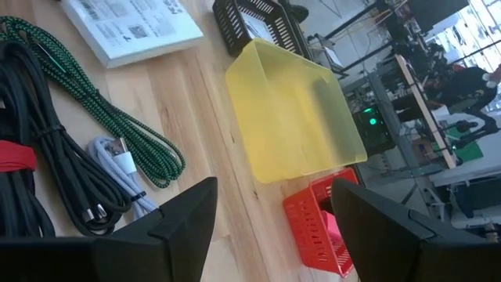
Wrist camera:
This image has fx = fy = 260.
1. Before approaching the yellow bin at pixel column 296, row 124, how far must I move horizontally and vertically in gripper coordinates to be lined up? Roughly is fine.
Right: 3 inches, then down: 3 inches.
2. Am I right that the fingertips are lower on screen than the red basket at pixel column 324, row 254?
No.
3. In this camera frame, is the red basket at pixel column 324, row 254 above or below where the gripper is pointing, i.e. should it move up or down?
Down.
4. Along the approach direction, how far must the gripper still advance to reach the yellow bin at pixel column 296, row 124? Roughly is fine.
14 inches.
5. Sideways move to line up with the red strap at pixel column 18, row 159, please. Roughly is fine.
Left: 6 inches.
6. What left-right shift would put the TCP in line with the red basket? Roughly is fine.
Right: 3 inches.
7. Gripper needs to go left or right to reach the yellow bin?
Right.
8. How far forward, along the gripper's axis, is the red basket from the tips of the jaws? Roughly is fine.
6 inches.
